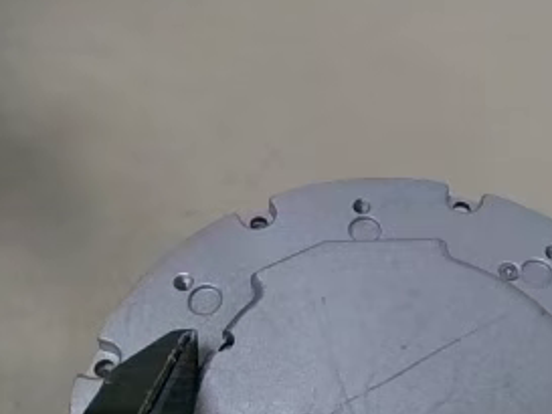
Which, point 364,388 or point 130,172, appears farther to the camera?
point 130,172

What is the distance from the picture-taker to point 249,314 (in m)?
0.10

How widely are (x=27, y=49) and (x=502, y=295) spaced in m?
0.12

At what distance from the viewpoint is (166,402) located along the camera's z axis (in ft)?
0.28

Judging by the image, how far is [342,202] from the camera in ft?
0.39

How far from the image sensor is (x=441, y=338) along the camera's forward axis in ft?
0.33

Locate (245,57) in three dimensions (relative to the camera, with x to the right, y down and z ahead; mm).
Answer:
(-7, -34, 185)

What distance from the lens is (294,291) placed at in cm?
10.6

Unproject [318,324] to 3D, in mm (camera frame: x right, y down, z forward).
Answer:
(5, 15, 102)

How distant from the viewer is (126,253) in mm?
153

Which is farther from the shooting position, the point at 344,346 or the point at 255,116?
the point at 255,116

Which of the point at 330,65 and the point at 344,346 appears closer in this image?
the point at 344,346

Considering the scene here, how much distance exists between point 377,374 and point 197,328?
0.083 ft

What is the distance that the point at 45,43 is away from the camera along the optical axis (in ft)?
0.58

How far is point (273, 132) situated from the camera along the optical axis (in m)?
0.17

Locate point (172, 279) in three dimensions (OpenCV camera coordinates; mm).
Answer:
(-14, 10, 112)

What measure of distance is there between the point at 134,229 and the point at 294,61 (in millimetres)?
58

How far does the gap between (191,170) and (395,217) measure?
0.06 metres

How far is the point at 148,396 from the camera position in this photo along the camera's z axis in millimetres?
84

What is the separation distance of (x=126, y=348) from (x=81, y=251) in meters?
0.05

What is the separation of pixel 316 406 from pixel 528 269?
3.8cm
